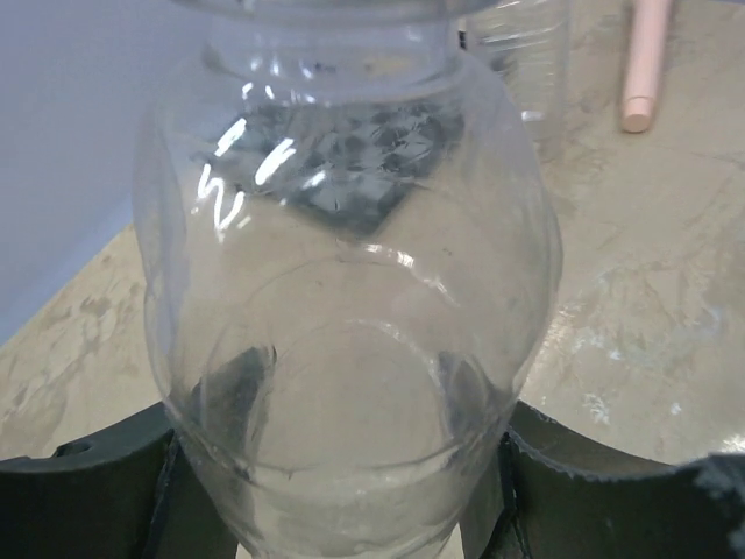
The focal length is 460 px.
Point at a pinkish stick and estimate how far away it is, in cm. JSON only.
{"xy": [643, 64], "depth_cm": 45.4}
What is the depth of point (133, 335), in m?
0.504
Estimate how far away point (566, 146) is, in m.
0.467
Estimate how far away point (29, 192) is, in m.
0.537
